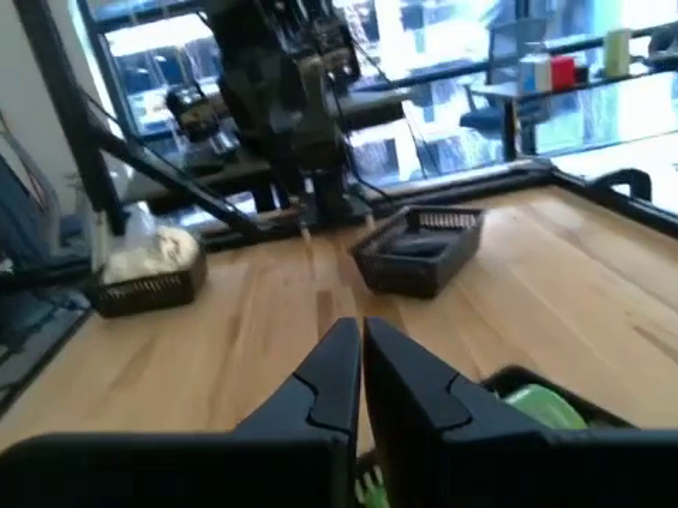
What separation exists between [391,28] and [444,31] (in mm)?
387

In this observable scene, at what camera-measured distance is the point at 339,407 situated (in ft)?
0.21

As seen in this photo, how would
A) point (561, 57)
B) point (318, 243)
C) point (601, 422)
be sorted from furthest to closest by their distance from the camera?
point (561, 57) → point (318, 243) → point (601, 422)

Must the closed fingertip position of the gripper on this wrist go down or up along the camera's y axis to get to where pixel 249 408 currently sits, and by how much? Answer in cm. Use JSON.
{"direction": "down", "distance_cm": 11.1}

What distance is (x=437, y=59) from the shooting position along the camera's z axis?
3.46 meters

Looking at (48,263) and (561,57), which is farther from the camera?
(561,57)

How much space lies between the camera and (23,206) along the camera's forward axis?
8.738 ft

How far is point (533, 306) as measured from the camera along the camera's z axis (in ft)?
1.46

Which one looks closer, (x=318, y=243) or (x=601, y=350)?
(x=601, y=350)

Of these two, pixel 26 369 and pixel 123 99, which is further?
pixel 123 99

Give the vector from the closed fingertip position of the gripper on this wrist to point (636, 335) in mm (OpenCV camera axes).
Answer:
(235, 48, 270)

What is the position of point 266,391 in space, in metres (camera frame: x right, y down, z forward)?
(-0.063, 0.120, 0.396)

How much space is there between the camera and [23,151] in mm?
2827

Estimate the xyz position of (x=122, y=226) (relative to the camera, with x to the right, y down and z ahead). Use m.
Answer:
(-0.355, -0.045, 0.737)

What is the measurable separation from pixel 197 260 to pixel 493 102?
2476 mm

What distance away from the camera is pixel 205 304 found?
1.917 feet

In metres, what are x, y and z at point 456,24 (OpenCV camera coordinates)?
(0.863, -1.685, 3.384)

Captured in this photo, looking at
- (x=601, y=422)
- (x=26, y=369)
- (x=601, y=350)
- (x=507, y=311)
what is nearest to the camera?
(x=601, y=422)

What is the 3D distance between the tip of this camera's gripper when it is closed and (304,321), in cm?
39.7

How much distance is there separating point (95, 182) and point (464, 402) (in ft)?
2.51

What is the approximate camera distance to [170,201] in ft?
3.37

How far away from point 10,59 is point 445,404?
12.183 ft

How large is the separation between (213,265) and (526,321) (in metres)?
0.46

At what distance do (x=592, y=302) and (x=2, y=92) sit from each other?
361.6cm

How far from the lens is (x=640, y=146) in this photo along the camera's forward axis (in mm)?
3678

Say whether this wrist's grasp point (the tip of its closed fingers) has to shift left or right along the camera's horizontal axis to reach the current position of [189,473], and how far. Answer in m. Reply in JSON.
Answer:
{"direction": "left", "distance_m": 0.018}

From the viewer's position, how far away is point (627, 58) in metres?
2.17
